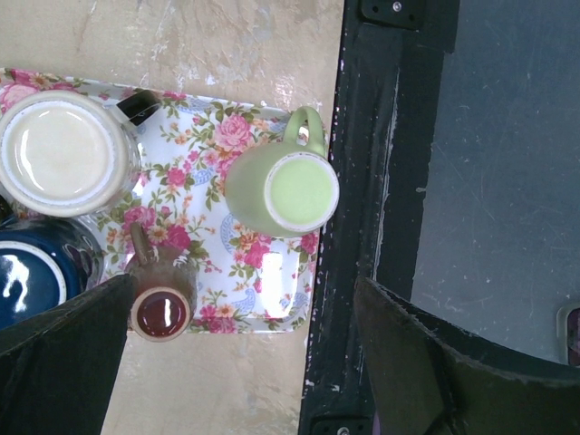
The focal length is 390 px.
Sweeping your gaze from the left side of the picture, which of the dark blue mug at 24,265 or the green mug at 281,188 would you notice later?
The green mug.

In the camera view, does sliding the green mug at 281,188 away from the cream mug at 64,149 mean moving it left or right?
Right.

Laying a cloth over one half of the frame, right or left, which half leaves the dark blue mug at 24,265 uncovered?
Right.

